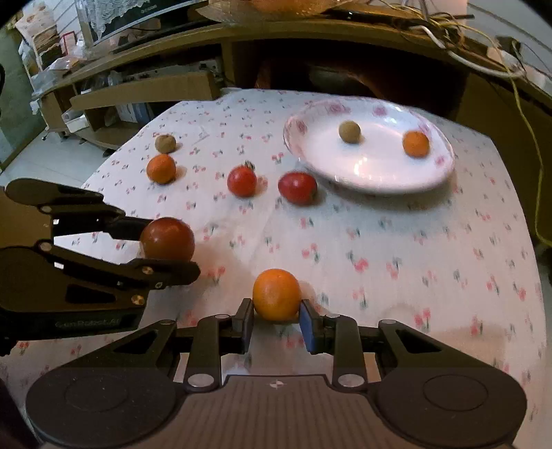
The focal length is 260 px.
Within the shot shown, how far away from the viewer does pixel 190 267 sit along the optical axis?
0.17m

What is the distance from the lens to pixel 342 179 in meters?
0.19

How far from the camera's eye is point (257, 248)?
20.4cm

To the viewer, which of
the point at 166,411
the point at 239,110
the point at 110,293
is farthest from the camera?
the point at 239,110

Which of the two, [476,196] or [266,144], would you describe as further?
[266,144]

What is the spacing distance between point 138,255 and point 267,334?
139mm

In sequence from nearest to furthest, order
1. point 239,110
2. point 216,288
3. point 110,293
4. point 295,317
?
point 110,293 < point 295,317 < point 216,288 < point 239,110

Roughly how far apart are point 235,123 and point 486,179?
34.1 centimetres

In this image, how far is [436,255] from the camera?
0.588 ft

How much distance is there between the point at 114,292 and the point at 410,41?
422 mm

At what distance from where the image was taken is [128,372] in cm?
5.1

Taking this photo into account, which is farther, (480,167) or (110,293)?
(480,167)

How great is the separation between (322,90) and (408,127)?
24.6cm

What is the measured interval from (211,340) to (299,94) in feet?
1.34

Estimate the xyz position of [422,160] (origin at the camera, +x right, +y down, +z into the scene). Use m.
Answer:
(0.155, -0.089, 0.235)

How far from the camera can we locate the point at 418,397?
0.04 meters

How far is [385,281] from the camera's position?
17.4 centimetres

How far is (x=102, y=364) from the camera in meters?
0.05

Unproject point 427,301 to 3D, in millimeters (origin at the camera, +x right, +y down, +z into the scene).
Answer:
(107, 42, 158)

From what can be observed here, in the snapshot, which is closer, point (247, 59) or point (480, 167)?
point (480, 167)

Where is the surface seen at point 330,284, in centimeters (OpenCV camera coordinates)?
(3.7, 2.9, 17.8)

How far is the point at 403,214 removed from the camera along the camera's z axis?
0.21 m

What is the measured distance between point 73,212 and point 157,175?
0.447 ft
